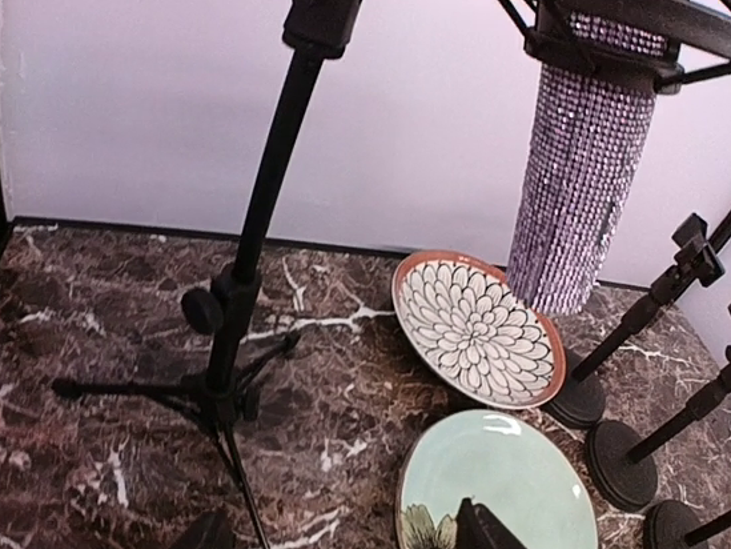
the point at (x=0, y=252) z distance from camera: 12.9 in.
the point at (x=317, y=28)/the point at (x=473, y=348) farther from lens: The point at (x=473, y=348).
the point at (x=0, y=252) / the point at (x=317, y=28) distance: 15.1 in.
the point at (x=631, y=483) camera distance: 15.0 in.
distance the point at (x=563, y=35) to the point at (x=631, y=483): 17.7 in.
foreground pick, the point at (x=290, y=339) vs the point at (x=563, y=35): The point at (x=563, y=35).
est. distance the point at (x=364, y=39) to the point at (x=290, y=339): 10.6 in.
